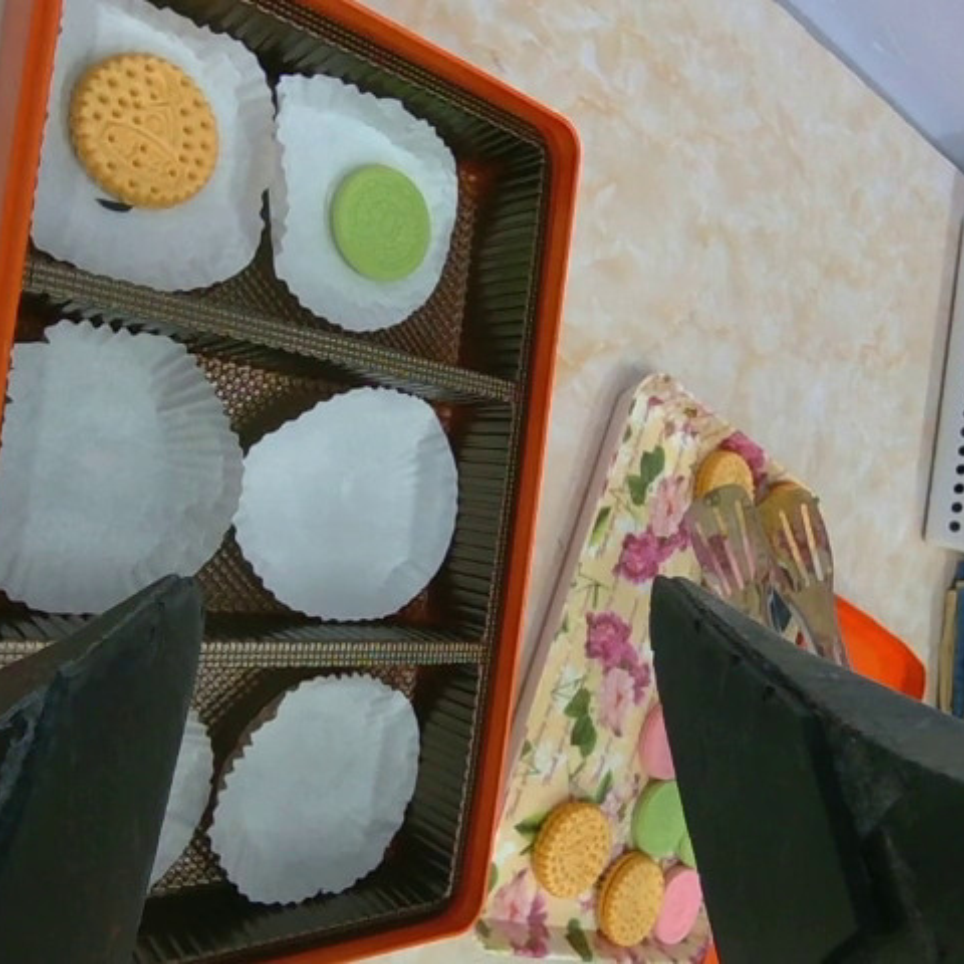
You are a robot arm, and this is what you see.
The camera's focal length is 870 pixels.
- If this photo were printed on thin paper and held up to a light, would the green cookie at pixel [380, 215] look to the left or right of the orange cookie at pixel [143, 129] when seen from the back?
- Left.
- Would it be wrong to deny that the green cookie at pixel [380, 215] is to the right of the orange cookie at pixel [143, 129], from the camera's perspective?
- Yes.
